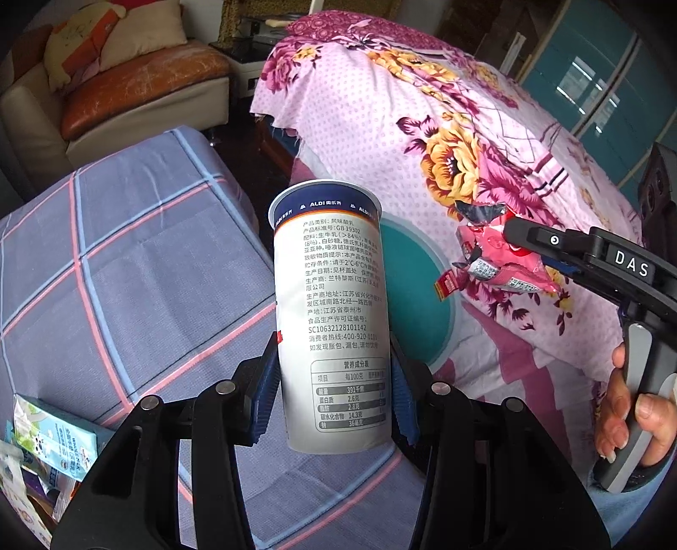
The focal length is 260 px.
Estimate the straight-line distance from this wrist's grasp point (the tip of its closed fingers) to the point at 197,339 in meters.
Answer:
0.113

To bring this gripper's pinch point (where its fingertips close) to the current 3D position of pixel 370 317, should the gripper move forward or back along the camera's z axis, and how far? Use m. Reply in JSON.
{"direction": "back", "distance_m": 0.034}

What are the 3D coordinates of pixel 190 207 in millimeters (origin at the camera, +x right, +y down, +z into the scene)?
(-141, -68, 226)

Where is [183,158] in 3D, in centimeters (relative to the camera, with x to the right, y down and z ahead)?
(-17.9, -14.1, 25.5)

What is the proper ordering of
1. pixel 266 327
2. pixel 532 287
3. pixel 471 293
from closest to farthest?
pixel 532 287 < pixel 266 327 < pixel 471 293

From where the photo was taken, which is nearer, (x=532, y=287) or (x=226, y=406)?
(x=226, y=406)

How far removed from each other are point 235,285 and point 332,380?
0.146 meters

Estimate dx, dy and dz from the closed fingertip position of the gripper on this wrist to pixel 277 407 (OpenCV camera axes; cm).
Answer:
(-3.9, 6.1, 3.9)

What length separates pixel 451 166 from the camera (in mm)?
287

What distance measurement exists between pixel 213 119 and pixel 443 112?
87.3 cm

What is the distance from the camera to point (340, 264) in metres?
0.098

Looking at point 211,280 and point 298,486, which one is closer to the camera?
point 298,486

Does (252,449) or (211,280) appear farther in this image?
(211,280)

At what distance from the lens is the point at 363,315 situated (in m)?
0.095

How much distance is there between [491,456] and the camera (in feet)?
0.174

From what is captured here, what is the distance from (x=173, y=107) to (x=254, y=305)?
867 millimetres

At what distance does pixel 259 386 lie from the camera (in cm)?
7.9

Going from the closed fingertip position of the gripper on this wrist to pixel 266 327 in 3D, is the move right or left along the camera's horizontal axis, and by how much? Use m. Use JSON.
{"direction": "left", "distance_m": 0.050}

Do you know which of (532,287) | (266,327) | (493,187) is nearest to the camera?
(532,287)

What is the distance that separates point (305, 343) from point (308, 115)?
46.2cm

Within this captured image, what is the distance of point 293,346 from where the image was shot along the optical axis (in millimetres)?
93

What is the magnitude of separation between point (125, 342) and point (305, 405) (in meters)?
0.175

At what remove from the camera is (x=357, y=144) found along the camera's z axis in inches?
14.45

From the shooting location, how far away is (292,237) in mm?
105

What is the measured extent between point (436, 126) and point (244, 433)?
374mm

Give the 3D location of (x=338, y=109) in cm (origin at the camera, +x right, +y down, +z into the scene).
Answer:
(1.2, -27.1, 36.3)

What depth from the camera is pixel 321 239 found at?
101mm
